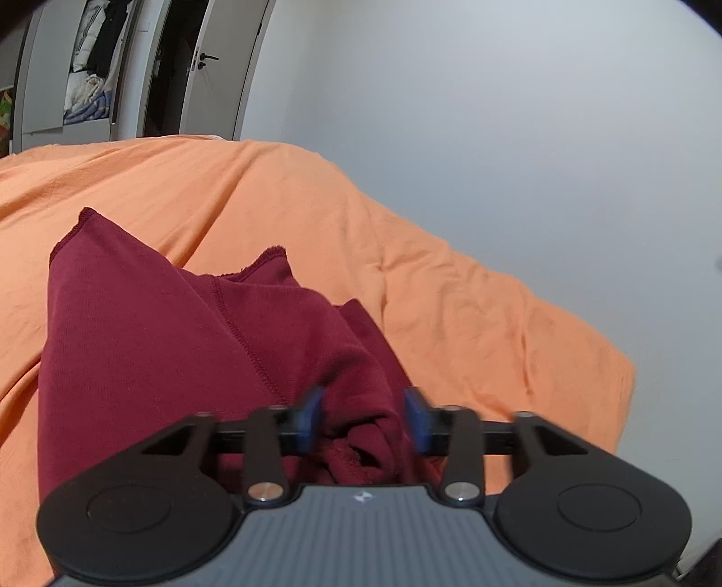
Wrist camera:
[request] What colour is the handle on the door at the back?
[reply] The door handle is black.
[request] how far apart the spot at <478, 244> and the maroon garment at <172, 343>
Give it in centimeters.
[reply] 147.5
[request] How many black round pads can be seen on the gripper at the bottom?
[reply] Two.
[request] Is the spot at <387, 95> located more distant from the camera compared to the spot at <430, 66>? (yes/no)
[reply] Yes.
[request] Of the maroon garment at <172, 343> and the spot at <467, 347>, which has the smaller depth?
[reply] maroon garment at <172, 343>
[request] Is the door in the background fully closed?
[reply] No, it's ajar.
